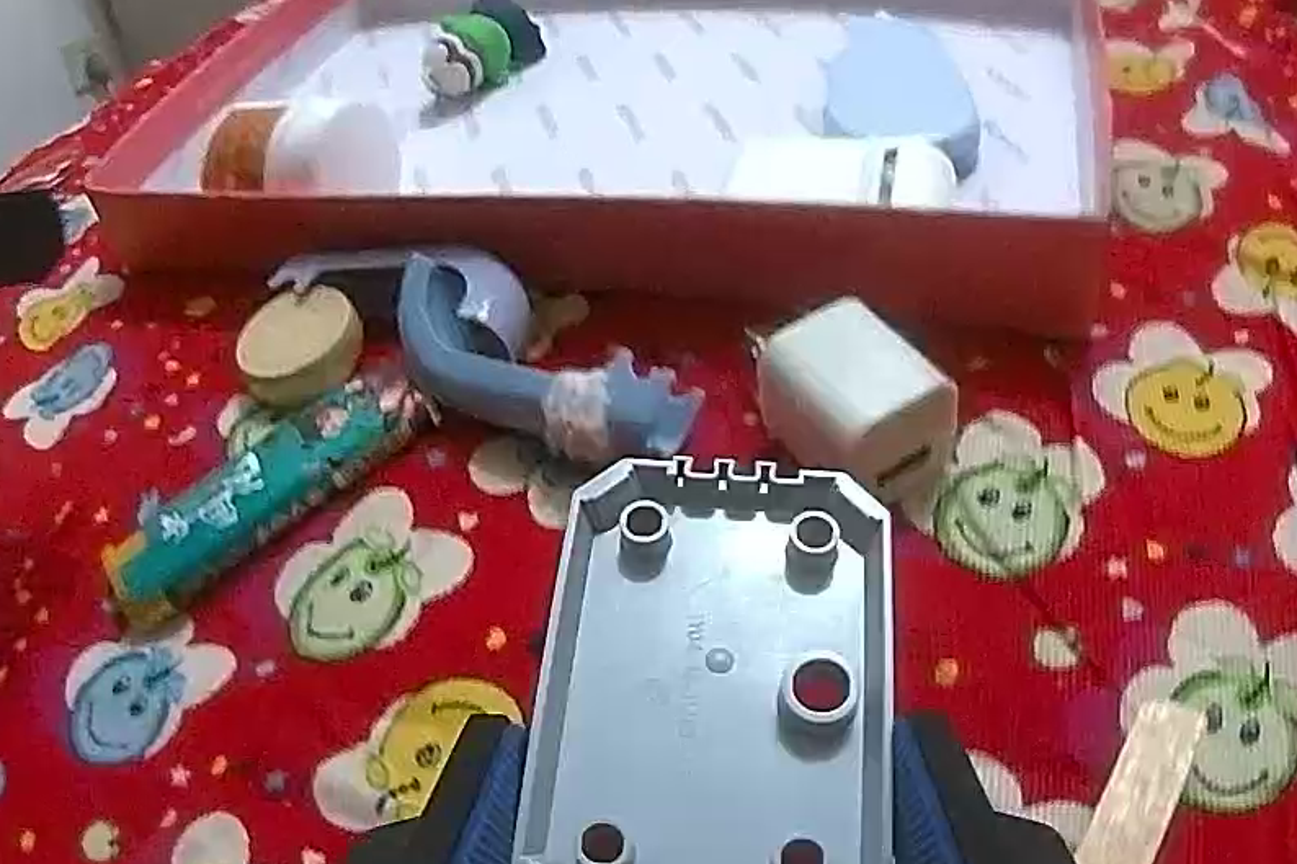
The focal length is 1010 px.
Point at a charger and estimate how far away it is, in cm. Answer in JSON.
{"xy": [853, 396], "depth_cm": 17.2}
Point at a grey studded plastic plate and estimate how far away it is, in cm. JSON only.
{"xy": [708, 779], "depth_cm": 11.9}
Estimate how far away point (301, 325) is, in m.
0.222
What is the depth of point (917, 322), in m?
0.215
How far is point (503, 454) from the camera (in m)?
0.203
